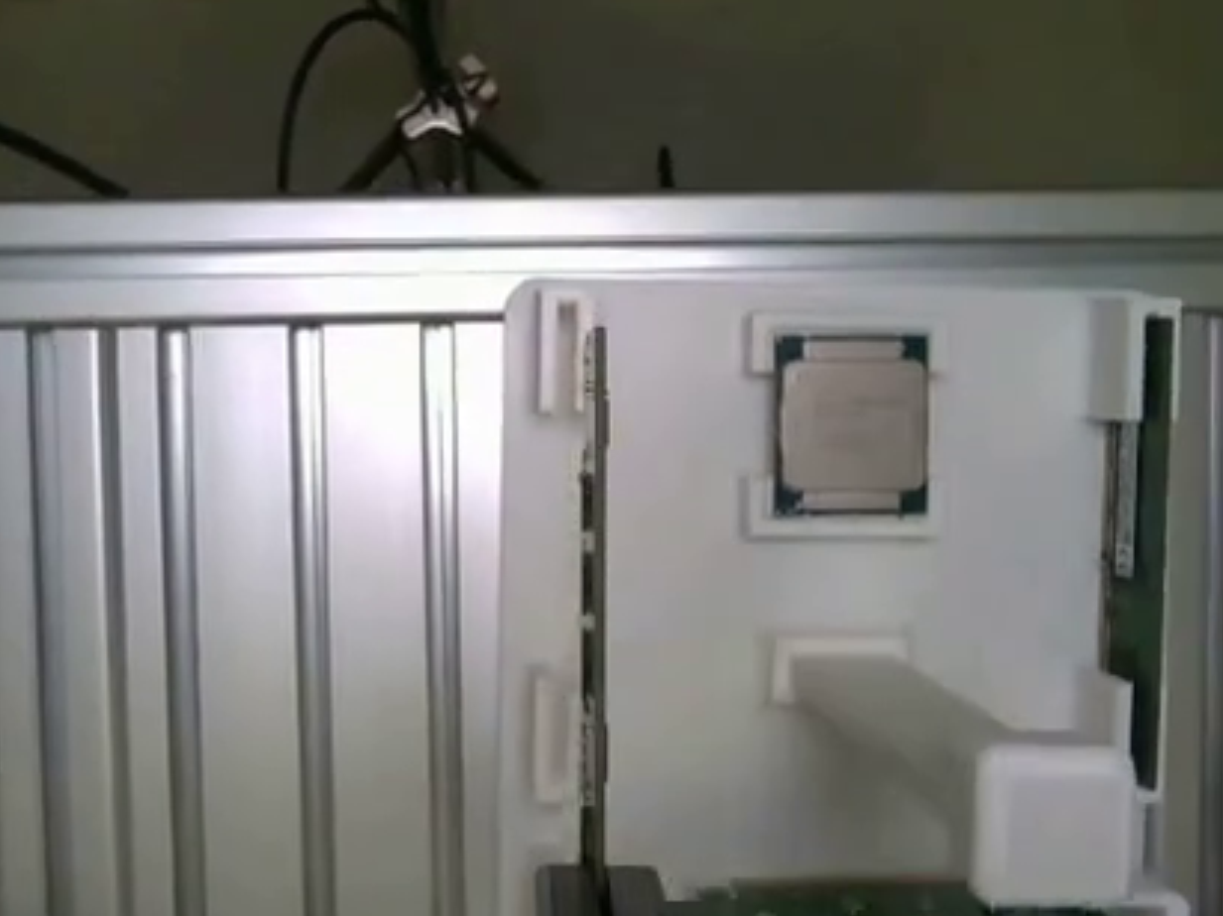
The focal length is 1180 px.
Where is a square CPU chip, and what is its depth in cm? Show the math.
Location: (855, 391)
Opposite edges: (852, 337), (852, 513)
Span in pixels = 513 - 337 = 176 px
Real span ≈ 5.0 cm
Depth = focal length * real span / span in pixels = 1180 * 5.0 / 176 = 33.5 cm
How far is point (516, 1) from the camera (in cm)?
119.9
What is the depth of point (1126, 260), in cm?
35.8
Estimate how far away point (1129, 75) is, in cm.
121.7
